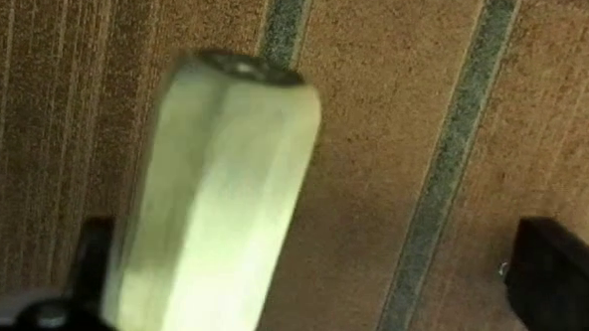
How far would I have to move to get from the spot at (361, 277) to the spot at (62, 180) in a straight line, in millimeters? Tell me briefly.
The distance from the spot at (361, 277) to the spot at (62, 180) is 530 mm.
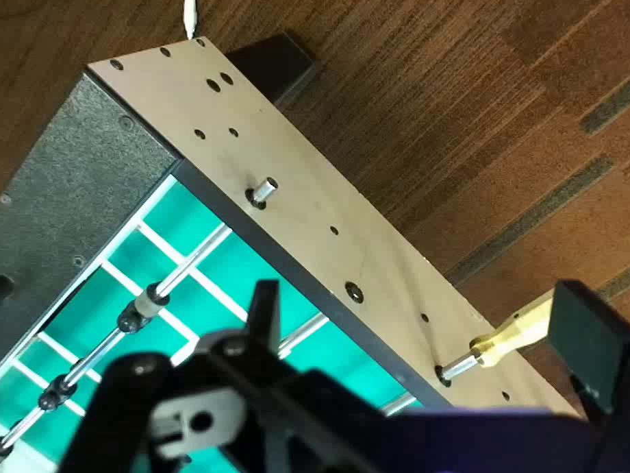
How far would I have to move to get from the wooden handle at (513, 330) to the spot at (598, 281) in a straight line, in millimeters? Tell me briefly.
The distance from the wooden handle at (513, 330) to the spot at (598, 281) is 1032 mm.
